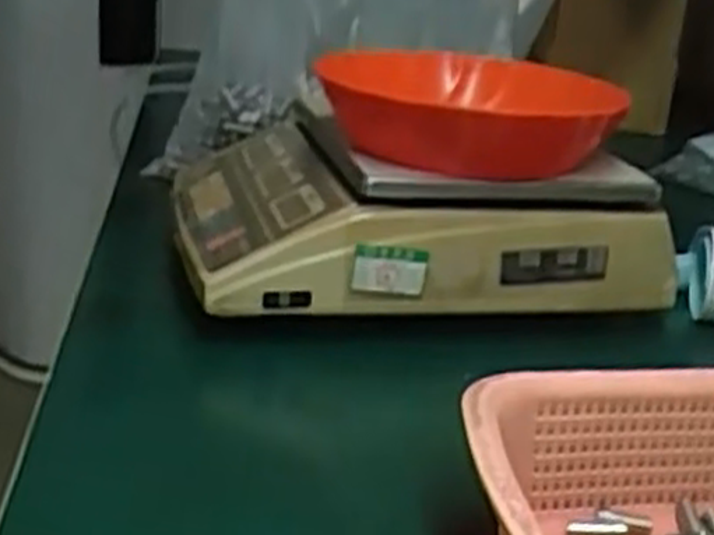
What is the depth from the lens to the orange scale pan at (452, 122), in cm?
77.3
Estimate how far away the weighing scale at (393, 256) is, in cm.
83.2
